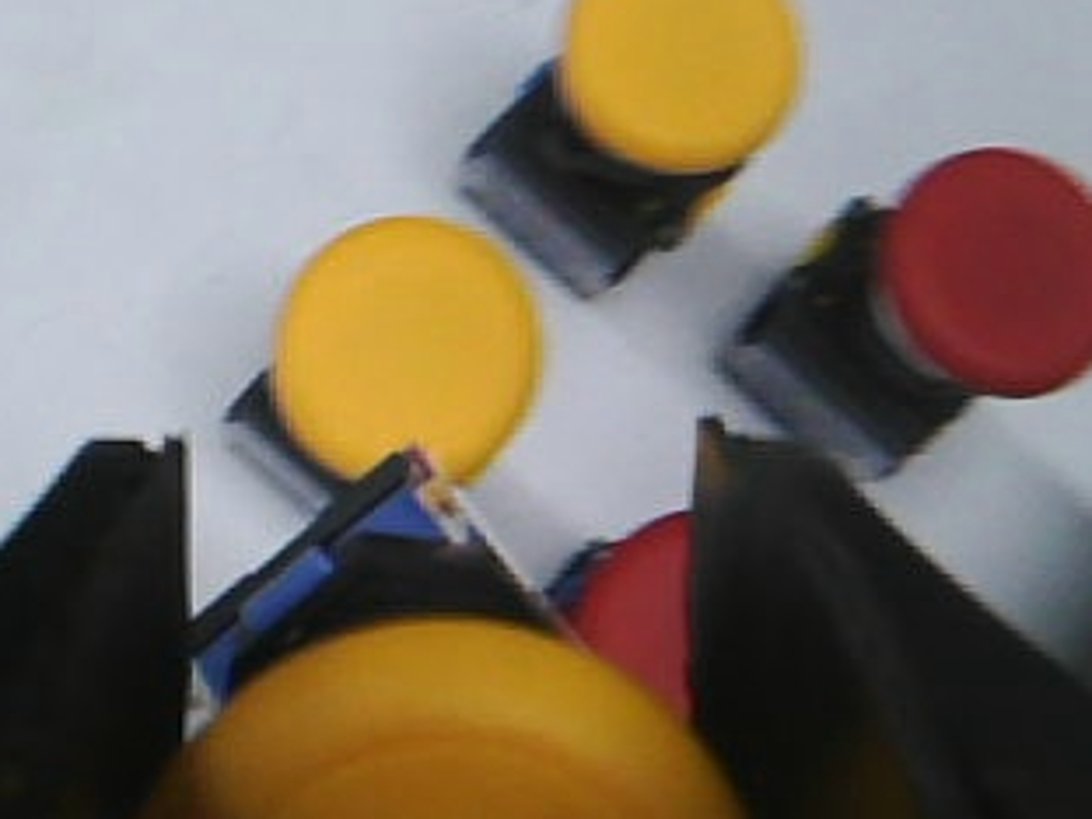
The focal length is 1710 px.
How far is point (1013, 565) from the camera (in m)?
0.318
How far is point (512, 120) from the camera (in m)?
0.289
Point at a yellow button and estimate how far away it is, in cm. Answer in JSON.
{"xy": [684, 43], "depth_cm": 25.6}
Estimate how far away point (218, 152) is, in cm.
31.8
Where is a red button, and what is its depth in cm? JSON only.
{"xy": [1002, 253], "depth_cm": 25.4}
